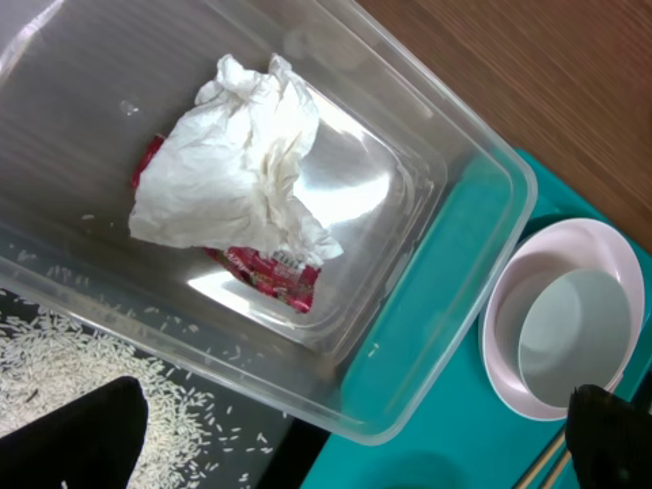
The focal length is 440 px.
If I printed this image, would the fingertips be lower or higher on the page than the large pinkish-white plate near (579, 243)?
lower

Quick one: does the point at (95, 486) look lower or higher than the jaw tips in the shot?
lower

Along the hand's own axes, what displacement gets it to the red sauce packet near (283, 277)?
left 4.8 centimetres, down 7.0 centimetres, forward 17.4 centimetres

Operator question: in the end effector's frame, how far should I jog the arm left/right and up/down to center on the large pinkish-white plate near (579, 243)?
right 19.9 centimetres, down 10.1 centimetres

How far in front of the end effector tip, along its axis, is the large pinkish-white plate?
28.7 centimetres

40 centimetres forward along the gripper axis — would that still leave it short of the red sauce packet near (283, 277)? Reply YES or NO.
NO

